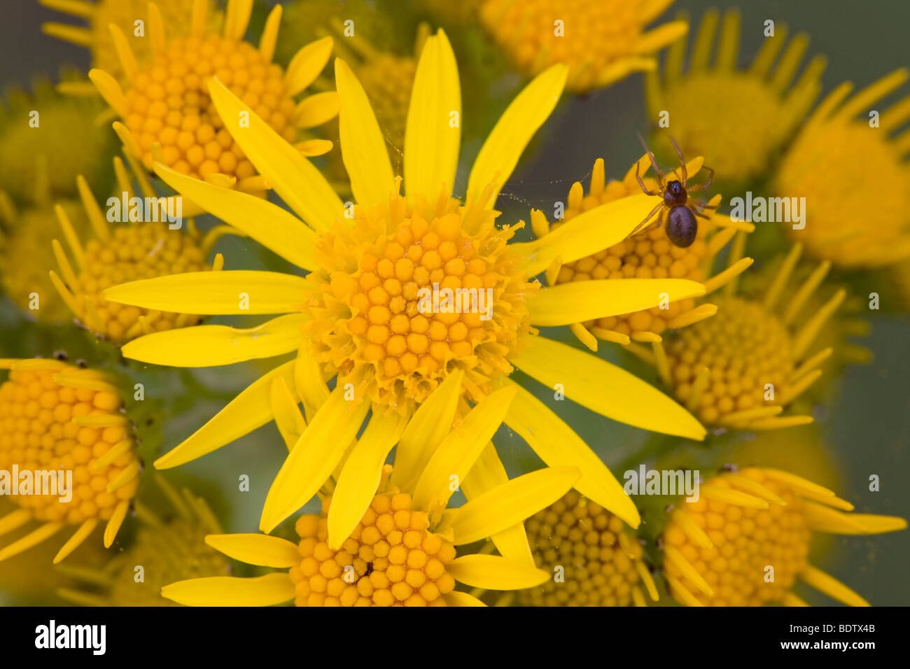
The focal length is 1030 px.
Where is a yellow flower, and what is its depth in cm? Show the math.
Position in the image: (391, 278)
Opposite edges: (105, 291), (696, 291)
Span in pixels = 696 - 105 = 591 px
Real span: about 2.3 cm
Distance = focal length * real span / span in pixels = 1030 * 2.3 / 591 = 4.0 cm
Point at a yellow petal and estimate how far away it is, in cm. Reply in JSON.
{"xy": [215, 293], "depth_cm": 3.9}
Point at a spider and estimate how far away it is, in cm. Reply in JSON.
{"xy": [675, 201], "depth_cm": 4.0}
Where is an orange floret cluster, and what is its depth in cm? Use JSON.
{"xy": [374, 560], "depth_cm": 3.9}
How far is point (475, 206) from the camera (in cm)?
3.9
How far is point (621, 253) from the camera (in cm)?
4.1
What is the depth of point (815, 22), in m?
0.049
